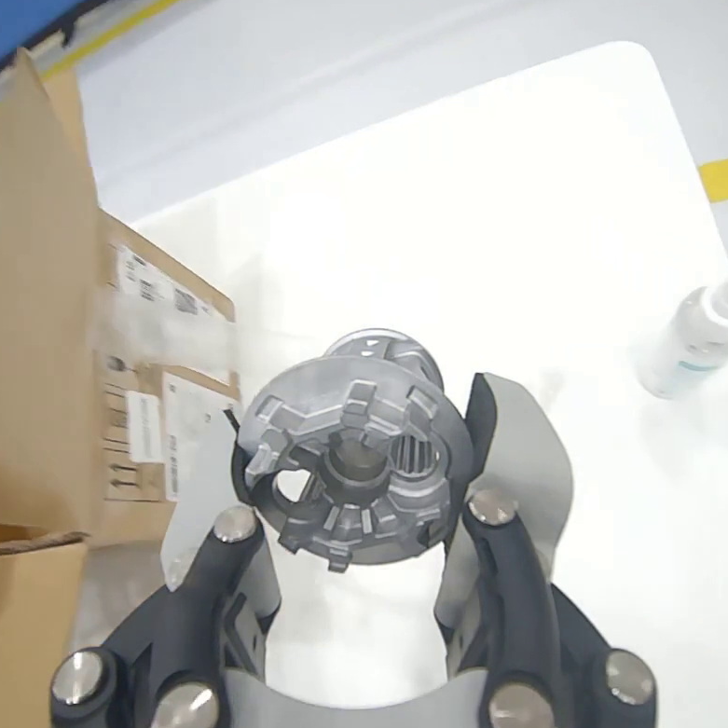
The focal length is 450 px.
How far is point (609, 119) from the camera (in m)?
0.363
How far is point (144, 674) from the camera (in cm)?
7.2
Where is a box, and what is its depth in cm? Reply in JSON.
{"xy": [35, 395], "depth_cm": 23.1}
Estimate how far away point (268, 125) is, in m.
1.432
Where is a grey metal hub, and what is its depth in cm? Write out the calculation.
Location: (363, 416)
Opposite edges: (309, 361), (407, 558)
Size in pixels = sqrt((407 - 309)^2 + (558 - 361)^2) = 220 px
True size: about 5.4 cm
Distance from the camera = focal length * true size / size in pixels = 450 * 5.4 / 220 = 11.0 cm
